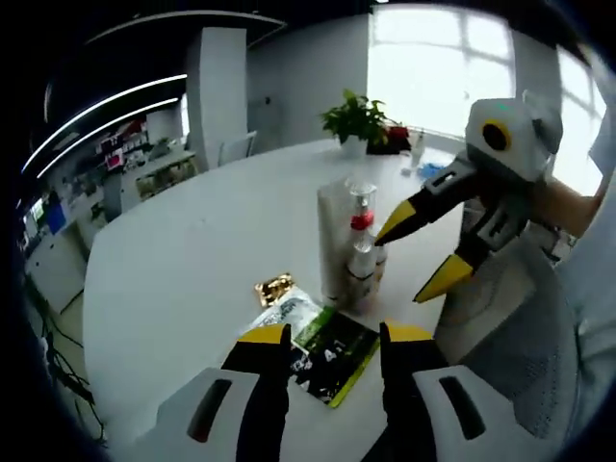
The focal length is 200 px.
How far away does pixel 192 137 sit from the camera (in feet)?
6.839

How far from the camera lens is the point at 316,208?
0.543 m

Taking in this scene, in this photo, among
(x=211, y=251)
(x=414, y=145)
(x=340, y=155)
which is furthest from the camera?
(x=414, y=145)

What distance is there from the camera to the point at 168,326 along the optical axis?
9.07 inches

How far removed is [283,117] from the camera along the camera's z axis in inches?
101.17

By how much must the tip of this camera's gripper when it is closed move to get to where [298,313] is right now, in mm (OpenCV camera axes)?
(-39, 58, 150)

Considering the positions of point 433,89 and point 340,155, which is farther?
point 433,89

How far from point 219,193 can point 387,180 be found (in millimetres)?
628

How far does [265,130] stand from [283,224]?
9.857 ft

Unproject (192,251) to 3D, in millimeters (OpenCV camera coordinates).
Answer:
(-307, 33, 387)

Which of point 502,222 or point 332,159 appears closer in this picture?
point 502,222

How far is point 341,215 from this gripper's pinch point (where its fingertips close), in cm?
11.0

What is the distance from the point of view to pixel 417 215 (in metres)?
0.160

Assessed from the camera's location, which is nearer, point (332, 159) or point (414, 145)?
point (332, 159)

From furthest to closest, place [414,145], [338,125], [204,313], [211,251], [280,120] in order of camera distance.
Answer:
[280,120] → [414,145] → [338,125] → [211,251] → [204,313]

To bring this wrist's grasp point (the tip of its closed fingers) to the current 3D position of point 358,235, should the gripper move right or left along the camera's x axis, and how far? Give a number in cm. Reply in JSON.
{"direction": "right", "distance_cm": 3.8}

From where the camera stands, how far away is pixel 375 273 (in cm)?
24.9

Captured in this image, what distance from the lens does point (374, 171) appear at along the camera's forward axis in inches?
32.89

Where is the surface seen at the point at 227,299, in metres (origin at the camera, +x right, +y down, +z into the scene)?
(-0.163, 0.102, 0.291)

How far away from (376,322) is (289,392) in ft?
0.494

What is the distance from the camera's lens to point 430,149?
149.8 cm

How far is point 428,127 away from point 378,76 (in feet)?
2.702

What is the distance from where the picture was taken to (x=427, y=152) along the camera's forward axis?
4.447 ft

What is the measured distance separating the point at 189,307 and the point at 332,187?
0.300 m

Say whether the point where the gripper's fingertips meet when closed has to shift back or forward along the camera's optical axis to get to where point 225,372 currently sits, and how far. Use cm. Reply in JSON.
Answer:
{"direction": "back", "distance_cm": 6.8}

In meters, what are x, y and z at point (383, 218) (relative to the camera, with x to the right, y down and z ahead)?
(0.140, -0.048, 0.501)

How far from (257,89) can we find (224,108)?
0.878m
